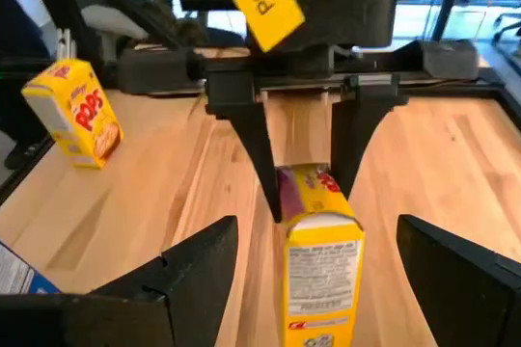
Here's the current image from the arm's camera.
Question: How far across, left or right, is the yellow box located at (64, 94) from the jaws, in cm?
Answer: 27.6 cm left

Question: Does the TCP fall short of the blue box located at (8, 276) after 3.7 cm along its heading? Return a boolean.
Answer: True

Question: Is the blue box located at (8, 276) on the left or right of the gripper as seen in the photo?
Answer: Left

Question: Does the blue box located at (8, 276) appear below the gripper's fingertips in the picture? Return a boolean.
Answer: True

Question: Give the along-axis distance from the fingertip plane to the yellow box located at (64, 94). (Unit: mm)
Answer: Roughly 273 mm

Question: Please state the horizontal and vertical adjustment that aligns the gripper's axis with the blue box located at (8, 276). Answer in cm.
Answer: 21.9 cm left, 9.5 cm down

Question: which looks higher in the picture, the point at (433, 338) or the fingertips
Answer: The fingertips

